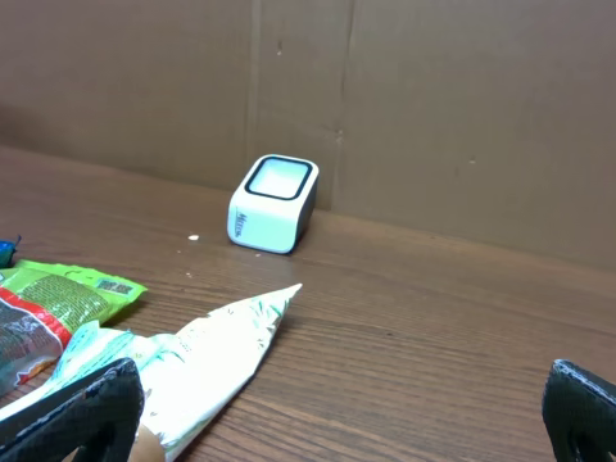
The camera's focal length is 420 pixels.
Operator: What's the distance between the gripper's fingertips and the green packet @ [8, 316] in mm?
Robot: 339
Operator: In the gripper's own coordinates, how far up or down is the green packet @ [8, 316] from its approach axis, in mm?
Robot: down 121
